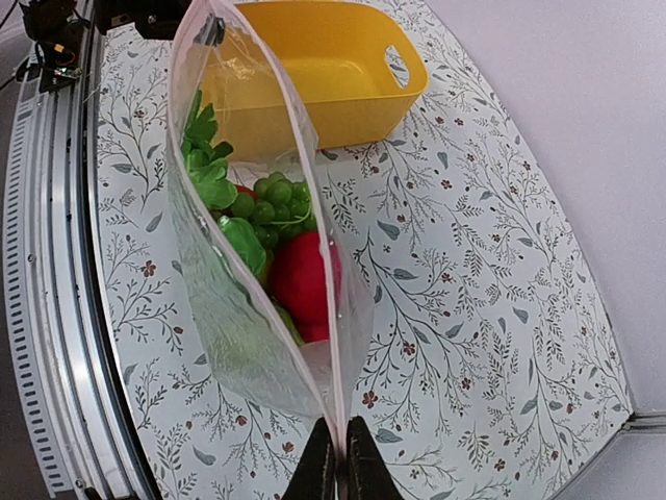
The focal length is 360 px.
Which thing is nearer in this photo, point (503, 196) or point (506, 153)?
point (503, 196)

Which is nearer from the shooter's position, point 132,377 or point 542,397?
point 132,377

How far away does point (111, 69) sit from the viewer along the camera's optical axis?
45.5 cm

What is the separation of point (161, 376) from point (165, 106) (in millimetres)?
367

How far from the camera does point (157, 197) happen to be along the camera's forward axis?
1.312ft

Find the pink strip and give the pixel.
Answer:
(329,272)

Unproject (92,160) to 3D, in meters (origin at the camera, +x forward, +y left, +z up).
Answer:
(0.399, 0.332, 0.119)

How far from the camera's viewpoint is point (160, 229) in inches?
15.22

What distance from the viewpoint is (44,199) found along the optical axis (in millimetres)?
361

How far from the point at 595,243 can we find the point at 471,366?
33.8 cm

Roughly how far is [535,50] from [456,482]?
0.685 metres

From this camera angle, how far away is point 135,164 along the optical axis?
1.341 ft

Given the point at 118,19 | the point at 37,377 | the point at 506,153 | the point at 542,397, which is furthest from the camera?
the point at 506,153

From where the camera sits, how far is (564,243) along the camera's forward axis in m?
0.512

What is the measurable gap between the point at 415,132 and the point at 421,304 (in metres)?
0.266

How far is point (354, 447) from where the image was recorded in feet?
0.242

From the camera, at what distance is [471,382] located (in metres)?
0.398

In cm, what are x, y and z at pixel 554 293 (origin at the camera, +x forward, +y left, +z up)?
(47.2, -33.9, -7.0)
